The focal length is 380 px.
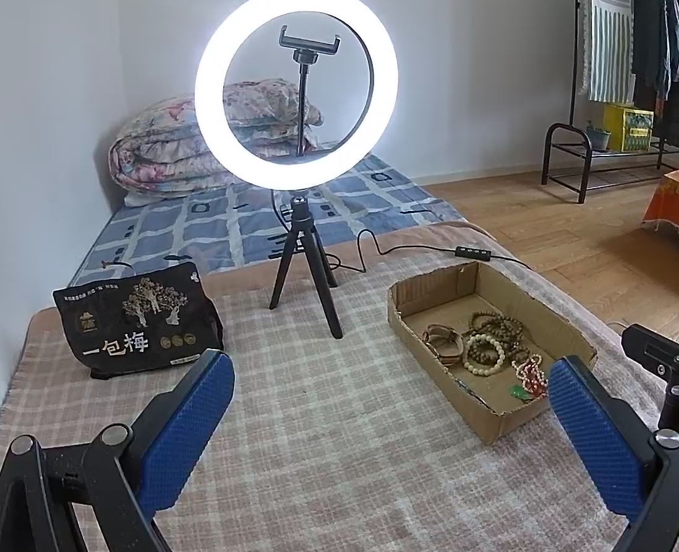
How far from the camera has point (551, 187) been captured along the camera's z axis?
1887 millimetres

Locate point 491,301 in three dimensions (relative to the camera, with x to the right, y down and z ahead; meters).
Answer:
(0.234, 0.042, 0.561)

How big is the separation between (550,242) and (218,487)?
1.472 meters

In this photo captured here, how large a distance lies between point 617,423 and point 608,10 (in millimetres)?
2330

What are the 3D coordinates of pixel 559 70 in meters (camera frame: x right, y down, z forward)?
(1.329, -1.260, 1.816)

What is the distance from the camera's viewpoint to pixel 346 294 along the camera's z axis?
2.106 feet

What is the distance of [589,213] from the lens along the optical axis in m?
1.579

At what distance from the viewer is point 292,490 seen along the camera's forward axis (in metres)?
0.351

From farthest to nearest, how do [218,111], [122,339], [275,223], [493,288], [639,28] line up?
[639,28], [275,223], [493,288], [122,339], [218,111]

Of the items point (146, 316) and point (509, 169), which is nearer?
point (146, 316)

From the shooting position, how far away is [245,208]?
1.070 meters

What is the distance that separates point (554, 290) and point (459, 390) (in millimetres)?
349

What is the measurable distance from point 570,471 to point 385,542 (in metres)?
0.206

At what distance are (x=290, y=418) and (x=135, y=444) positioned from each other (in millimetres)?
384

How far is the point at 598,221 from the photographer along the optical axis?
1.503m

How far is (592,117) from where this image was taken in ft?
5.848

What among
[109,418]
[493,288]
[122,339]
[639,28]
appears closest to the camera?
[109,418]

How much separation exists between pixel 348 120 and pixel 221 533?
1.761 m

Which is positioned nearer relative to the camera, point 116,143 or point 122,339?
point 122,339

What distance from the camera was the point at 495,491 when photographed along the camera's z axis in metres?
0.319

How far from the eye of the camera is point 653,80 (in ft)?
4.656

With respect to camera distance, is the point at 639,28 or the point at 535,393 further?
the point at 639,28

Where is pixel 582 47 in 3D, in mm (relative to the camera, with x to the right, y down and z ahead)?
(1238, -1185, 1420)
